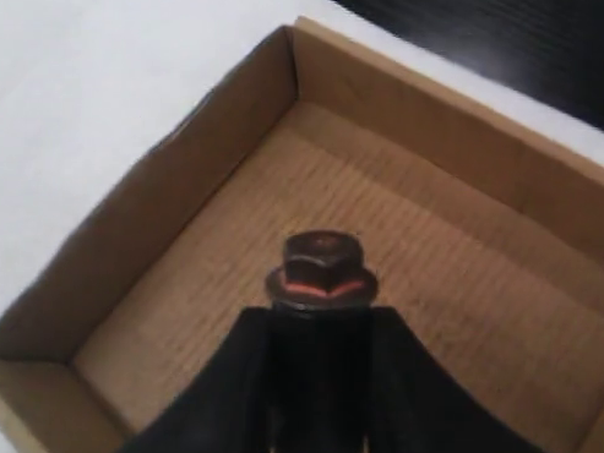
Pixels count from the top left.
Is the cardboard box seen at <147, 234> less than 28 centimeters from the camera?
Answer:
Yep.
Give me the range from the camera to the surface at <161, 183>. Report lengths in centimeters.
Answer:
The camera is 20.9 centimeters from the surface at <161, 183>.
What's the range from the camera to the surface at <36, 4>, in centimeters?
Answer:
Roughly 28.2 centimeters from the viewpoint.
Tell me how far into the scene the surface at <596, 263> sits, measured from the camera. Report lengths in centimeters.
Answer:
Looks like 20.2 centimeters.
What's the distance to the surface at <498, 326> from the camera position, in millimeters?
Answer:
That's 200 millimeters.
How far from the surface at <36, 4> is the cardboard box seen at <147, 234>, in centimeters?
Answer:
Looks like 14.5 centimeters.
